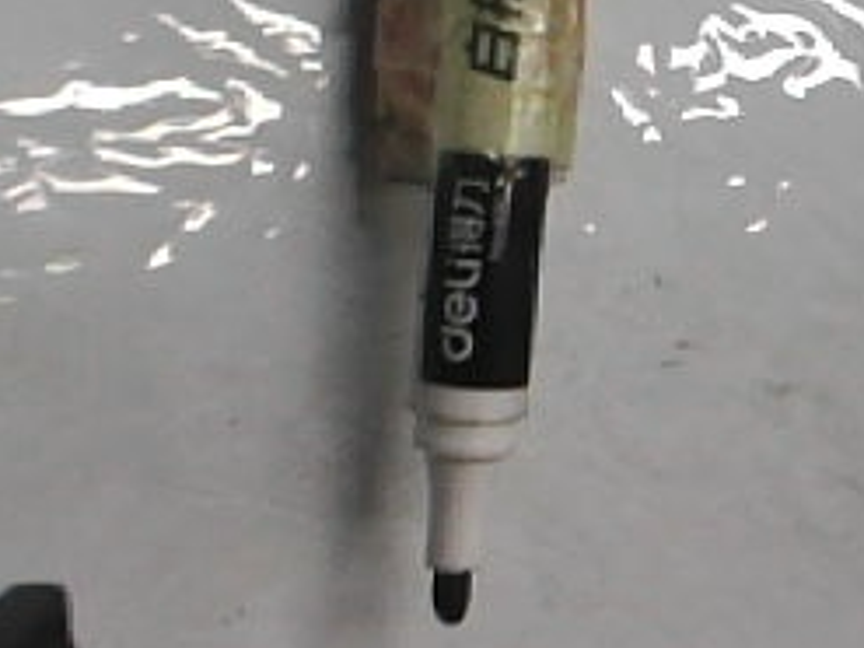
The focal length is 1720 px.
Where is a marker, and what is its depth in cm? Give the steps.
Location: (505, 99)
Opposite edges: (446, 41), (578, 50)
Span in pixels = √((578 - 446)² + (50 - 41)²) = 132 px
True span ≈ 1.6 cm
Distance = focal length × true span / span in pixels = 1720 × 1.6 / 132 = 20.8 cm
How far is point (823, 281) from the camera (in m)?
0.263
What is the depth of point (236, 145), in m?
0.216
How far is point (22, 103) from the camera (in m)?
0.202
